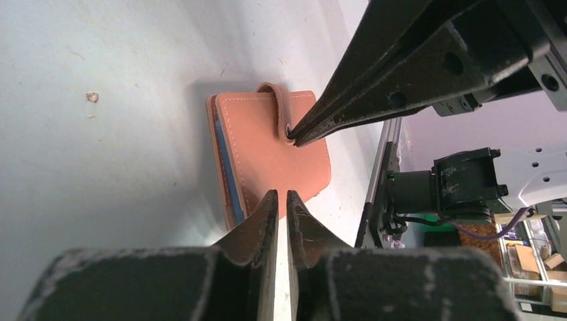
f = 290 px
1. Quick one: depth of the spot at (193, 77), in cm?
14.3 cm
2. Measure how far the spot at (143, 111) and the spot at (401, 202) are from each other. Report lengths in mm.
379 mm
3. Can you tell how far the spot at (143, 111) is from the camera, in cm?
11.8 cm
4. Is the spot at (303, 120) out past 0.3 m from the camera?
No
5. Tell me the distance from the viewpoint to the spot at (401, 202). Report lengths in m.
0.411 m
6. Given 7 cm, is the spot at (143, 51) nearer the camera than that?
No
